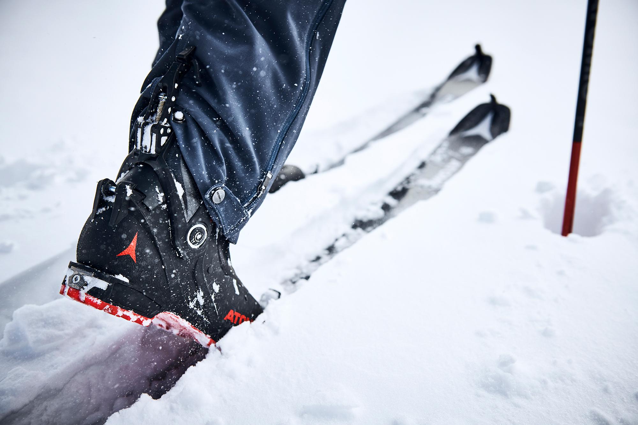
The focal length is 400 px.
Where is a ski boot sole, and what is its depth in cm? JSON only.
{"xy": [117, 295], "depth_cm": 48.8}
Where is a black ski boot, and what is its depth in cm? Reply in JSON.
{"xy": [159, 239], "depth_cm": 51.4}
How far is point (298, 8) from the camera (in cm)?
53.9
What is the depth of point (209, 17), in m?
0.51
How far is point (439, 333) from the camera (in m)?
0.57
